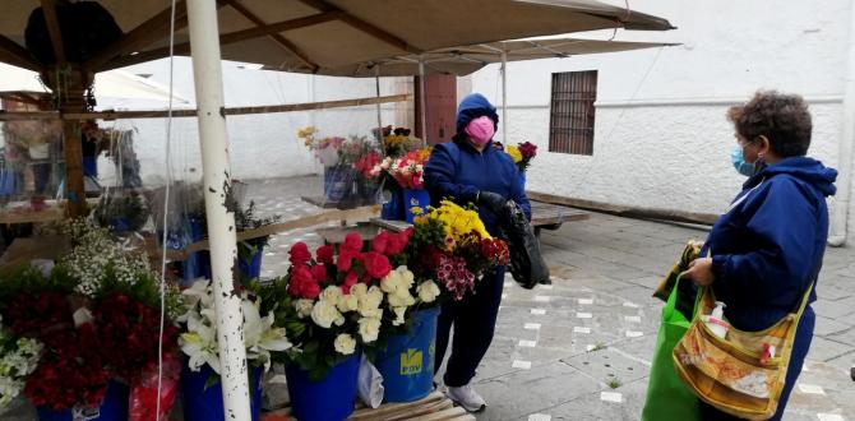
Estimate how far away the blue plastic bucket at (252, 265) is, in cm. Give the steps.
Endpoints: (258, 247), (258, 278)
Real size ≈ 20.3 cm
Apparent size = 278 - 247 = 31 px
Focal length ≈ 620 px
Distance = focal length * real size / apparent size = 620 * 20.3 / 31 = 406.0 cm
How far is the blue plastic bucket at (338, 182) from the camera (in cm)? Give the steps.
Endpoints: (338, 164), (338, 204)
Real size ≈ 18.0 cm
Apparent size = 204 - 164 = 40 px
Distance = focal length * real size / apparent size = 620 * 18.0 / 40 = 279.0 cm
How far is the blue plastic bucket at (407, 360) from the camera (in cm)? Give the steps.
Endpoints: (414, 311), (405, 402)
Real size ≈ 37.5 cm
Apparent size = sqrt((414 - 405)^2 + (402 - 311)^2) = 91 px
Distance = focal length * real size / apparent size = 620 * 37.5 / 91 = 255.5 cm
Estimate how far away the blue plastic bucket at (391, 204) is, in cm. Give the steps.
Endpoints: (395, 189), (395, 221)
Real size ≈ 27.8 cm
Apparent size = 221 - 189 = 32 px
Distance = focal length * real size / apparent size = 620 * 27.8 / 32 = 538.6 cm
